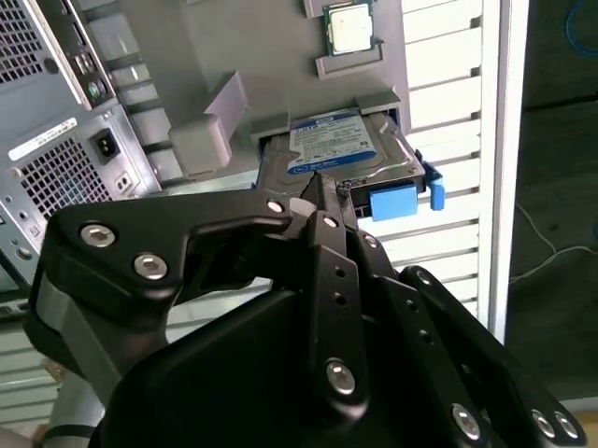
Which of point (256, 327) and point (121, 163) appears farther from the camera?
point (121, 163)

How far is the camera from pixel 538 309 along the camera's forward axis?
161.1cm

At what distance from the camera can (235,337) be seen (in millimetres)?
71

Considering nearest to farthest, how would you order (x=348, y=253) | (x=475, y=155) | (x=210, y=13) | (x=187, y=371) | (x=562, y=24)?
(x=187, y=371) < (x=348, y=253) < (x=210, y=13) < (x=475, y=155) < (x=562, y=24)

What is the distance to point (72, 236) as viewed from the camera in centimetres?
7.0

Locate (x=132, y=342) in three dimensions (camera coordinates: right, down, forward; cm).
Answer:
(-3.1, 2.3, 6.9)

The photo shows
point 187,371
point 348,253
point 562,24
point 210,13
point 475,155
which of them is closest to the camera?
point 187,371

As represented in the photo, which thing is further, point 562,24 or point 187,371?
point 562,24

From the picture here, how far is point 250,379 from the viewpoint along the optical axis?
0.065m

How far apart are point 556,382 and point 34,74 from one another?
2.421 meters

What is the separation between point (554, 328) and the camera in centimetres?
167.4

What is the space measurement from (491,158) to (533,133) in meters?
1.038

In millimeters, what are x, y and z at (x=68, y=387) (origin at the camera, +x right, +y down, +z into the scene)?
(-311, 226, 496)

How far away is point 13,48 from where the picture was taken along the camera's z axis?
0.226 meters

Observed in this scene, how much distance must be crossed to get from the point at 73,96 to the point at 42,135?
0.175 feet

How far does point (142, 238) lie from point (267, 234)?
3.9 cm

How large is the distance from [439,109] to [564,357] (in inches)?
79.31

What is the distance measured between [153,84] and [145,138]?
0.182ft

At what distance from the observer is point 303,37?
30.3 centimetres

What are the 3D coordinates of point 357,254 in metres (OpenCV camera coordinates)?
(0.019, 0.010, 0.119)

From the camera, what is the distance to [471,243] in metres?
0.420

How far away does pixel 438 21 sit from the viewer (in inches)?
11.93

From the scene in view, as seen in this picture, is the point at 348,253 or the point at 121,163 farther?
the point at 121,163
